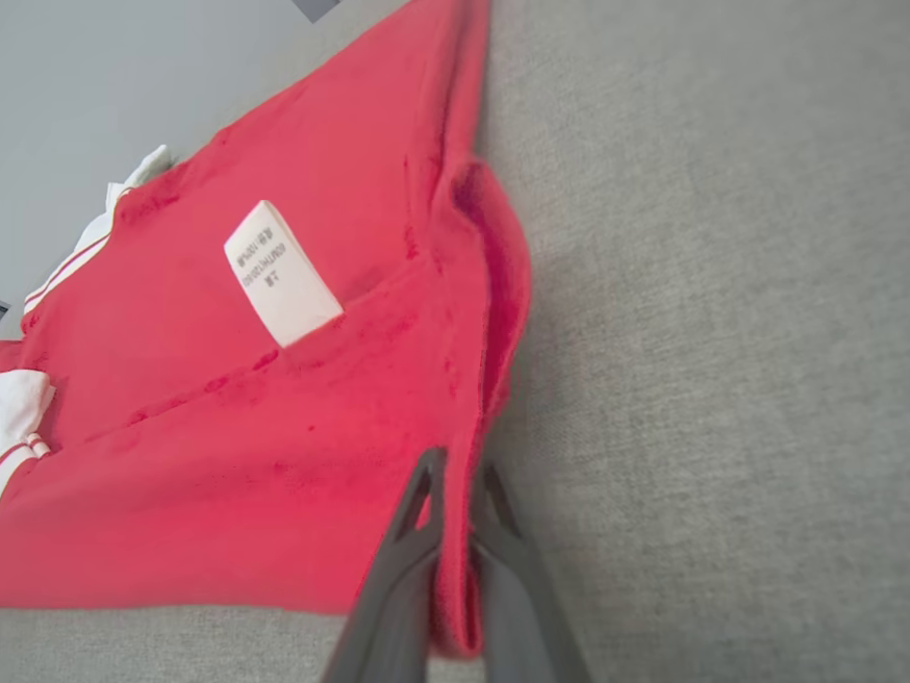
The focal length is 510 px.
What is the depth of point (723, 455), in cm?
8.8
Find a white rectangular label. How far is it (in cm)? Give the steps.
Position in the image: (291, 298)
Opposite edges: (241, 223), (312, 330)
Apparent span = sqrt((312 - 241)^2 + (330 - 223)^2) = 128 px
True span: about 3.2 cm
Distance from the camera = focal length * true span / apparent span = 510 * 3.2 / 128 = 12.8 cm
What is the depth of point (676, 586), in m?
0.084
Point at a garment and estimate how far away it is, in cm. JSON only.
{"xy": [207, 496], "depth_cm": 15.7}
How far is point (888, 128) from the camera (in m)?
0.092
